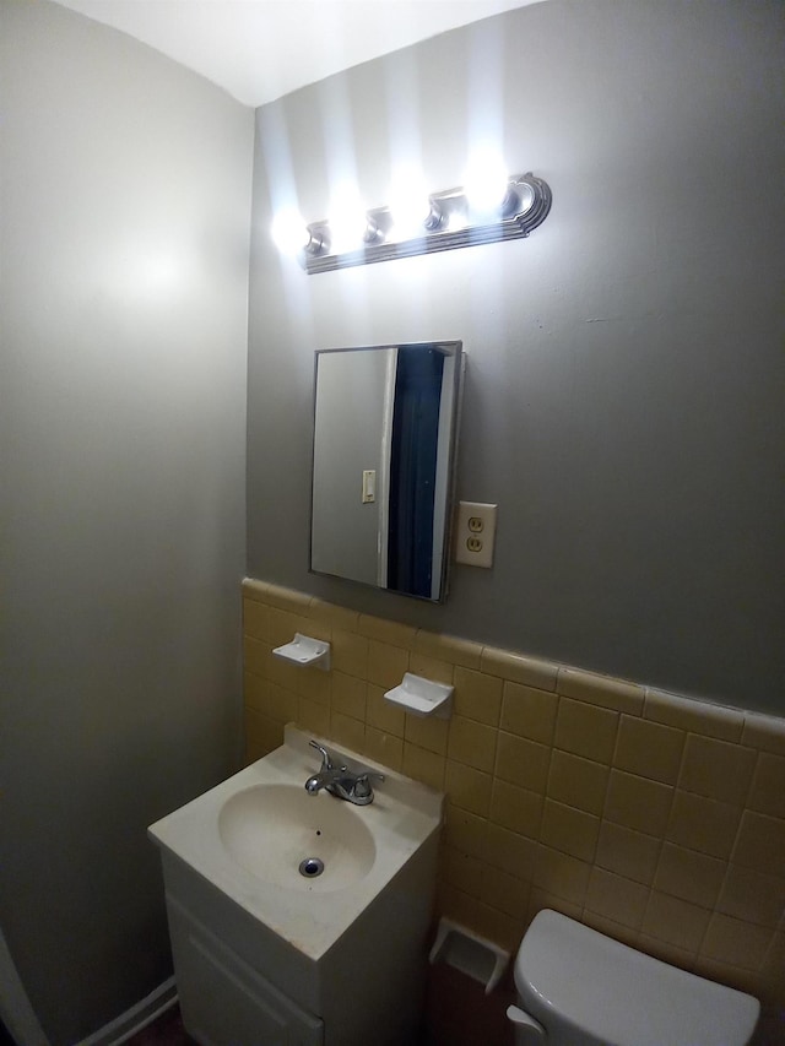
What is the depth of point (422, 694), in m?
1.014
